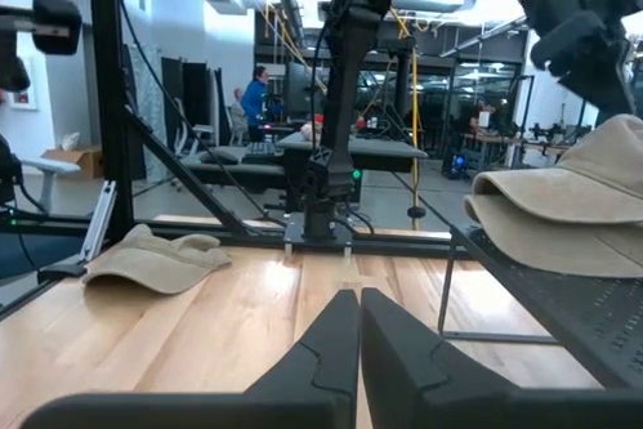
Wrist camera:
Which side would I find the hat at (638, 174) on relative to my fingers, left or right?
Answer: Right
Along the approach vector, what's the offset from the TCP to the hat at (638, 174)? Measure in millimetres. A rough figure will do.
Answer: 228 millimeters
